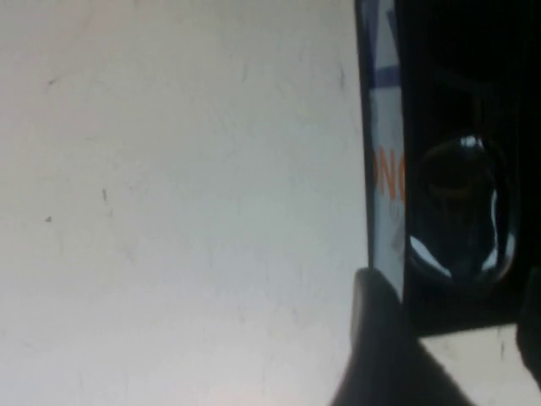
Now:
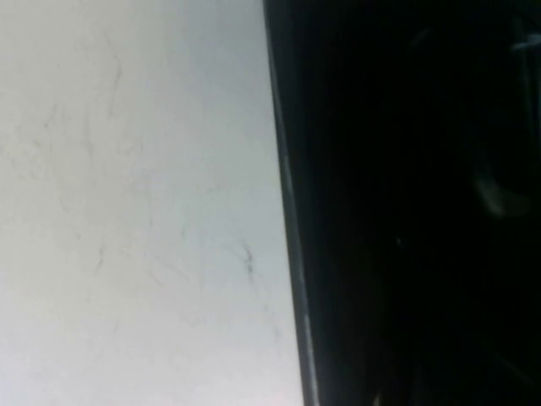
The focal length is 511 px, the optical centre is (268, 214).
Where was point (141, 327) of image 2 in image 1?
[270, 128]
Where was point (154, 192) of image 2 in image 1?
[288, 32]
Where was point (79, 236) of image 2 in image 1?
[234, 60]
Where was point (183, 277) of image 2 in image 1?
[301, 93]
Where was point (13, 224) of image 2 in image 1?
[189, 49]
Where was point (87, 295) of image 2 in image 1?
[235, 103]
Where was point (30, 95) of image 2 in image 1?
out of view
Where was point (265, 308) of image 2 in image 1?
[352, 117]
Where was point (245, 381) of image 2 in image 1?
[335, 167]
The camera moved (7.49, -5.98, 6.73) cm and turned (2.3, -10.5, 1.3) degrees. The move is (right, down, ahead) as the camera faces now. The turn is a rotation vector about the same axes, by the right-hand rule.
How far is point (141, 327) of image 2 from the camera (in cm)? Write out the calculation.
In image 1: (270, 128)
Lens distortion: small
Without the rotation = (270, 128) rotated by (-2.3, 10.5, -1.3) degrees = (363, 147)
Shift in x = 363 - 141 = 222 px
Pixels from centre = 363 - 268 = 95 px
Depth = (focal length * move right - pixels from centre * move ahead) / shift = (511 * 7.49 - 95 * 6.73) / 222 = (3827.39 - 639.35) / 222 = 3188.04 / 222 = 14.4 cm
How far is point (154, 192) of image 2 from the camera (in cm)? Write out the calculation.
In image 1: (288, 32)
Lens distortion: small
Without the rotation = (288, 32) rotated by (-2.3, 10.5, -1.3) degrees = (379, 49)
Shift in x = 379 - 154 = 225 px
Pixels from centre = 379 - 268 = 111 px
Depth = (focal length * move right - pixels from centre * move ahead) / shift = (511 * 7.49 - 111 * 6.73) / 225 = (3827.39 - 747.03) / 225 = 3080.36 / 225 = 13.7 cm
